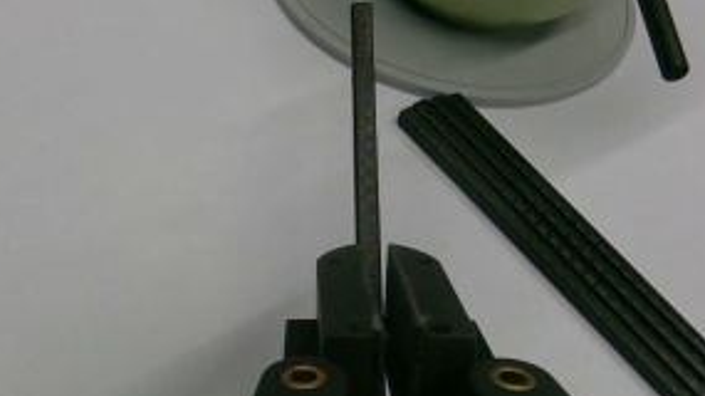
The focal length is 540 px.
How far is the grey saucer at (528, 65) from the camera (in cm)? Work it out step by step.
True size ≈ 13.4 cm
Opposite edges: (290, 19), (625, 50)
Size in pixels = √((625 - 290)² + (50 - 19)²) = 336 px
Depth = focal length · true size / size in pixels = 540 · 13.4 / 336 = 21.5 cm
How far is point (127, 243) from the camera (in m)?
0.151
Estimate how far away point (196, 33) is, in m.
0.198
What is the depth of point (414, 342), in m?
0.079
